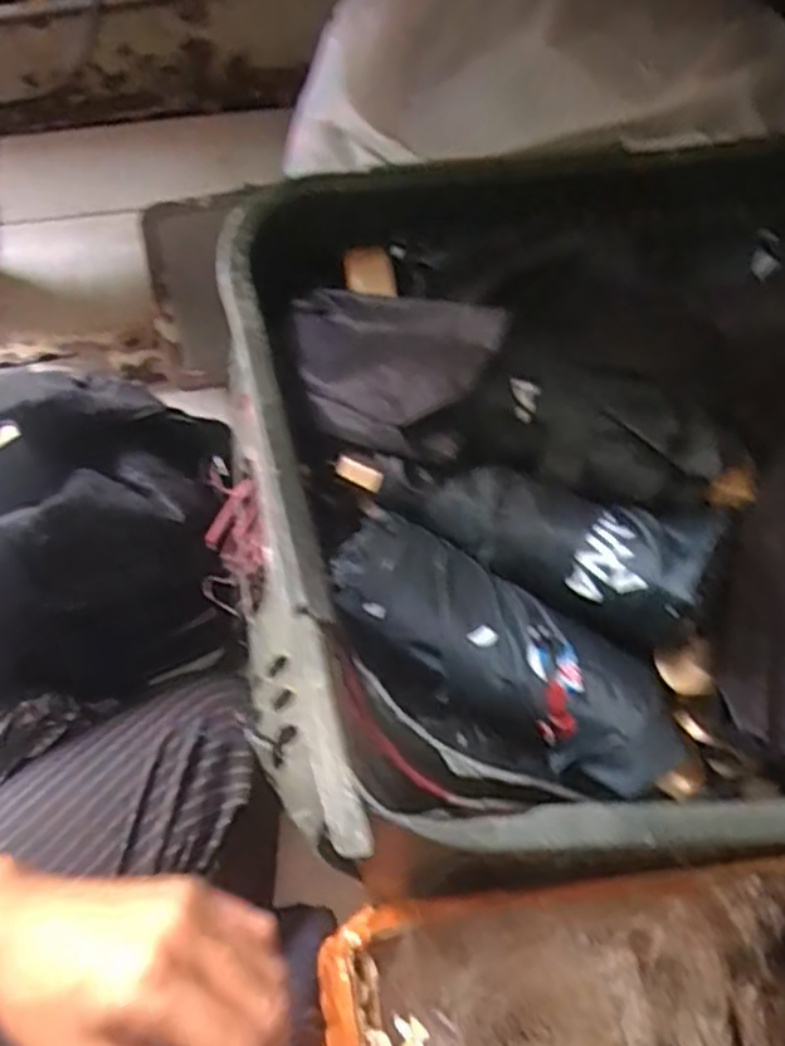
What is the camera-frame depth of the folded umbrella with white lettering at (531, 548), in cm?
36.3
